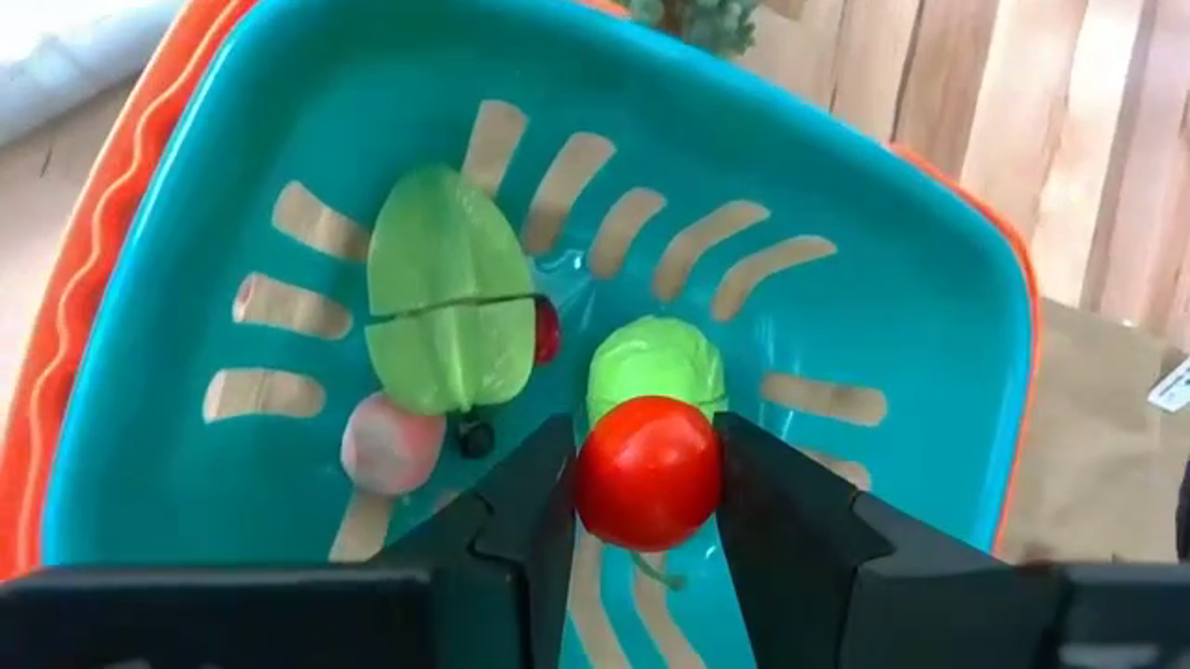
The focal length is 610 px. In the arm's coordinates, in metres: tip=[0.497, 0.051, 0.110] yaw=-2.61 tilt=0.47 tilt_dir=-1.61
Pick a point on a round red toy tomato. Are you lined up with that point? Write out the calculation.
Round red toy tomato: pixel (647, 471)
Spot straight below the gripper: (654, 445)
Error right in the picture ≈ -0.006 m
Error up in the picture ≈ -0.002 m
Picture right, in the arm's axes = (cos(yaw), sin(yaw)) = (cos(-2.61), sin(-2.61)) = (-0.862, -0.507)
Picture up, in the arm's axes = (-sin(yaw), cos(yaw)) = (0.507, -0.862)
Move = error right * picture right + error up * picture up = -0.006 * (-0.862, -0.507) + (-0.002) * (0.507, -0.862) = (0.004, 0.005) m
Target = tip + move = (0.497, 0.051) + (0.004, 0.005) = (0.501, 0.056) m
Distance to move = sqrt(0.004^2 + 0.005^2) = 0.006 m
Lined up (within 0.02 m)? 0.006 < 0.02, so yes
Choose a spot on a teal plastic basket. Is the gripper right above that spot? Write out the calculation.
Teal plastic basket: pixel (893, 242)
Spot straight below the gripper: (654, 445)
Error right in the picture ≈ 0.091 m
Error up in the picture ≈ 0.050 m
Picture right, in the arm's axes = (cos(yaw), sin(yaw)) = (cos(-2.61), sin(-2.61)) = (-0.862, -0.507)
Picture up, in the arm's axes = (-sin(yaw), cos(yaw)) = (0.507, -0.862)
Move = error right * picture right + error up * picture up = 0.091 * (-0.862, -0.507) + 0.050 * (0.507, -0.862) = (-0.053, -0.089) m
Target = tip + move = (0.497, 0.051) + (-0.053, -0.089) = (0.444, -0.038) m
Distance to move = sqrt((-0.053)^2 + (-0.089)^2) = 0.104 m
Lined up (within 0.02 m)? 0.104 >= 0.02, so no
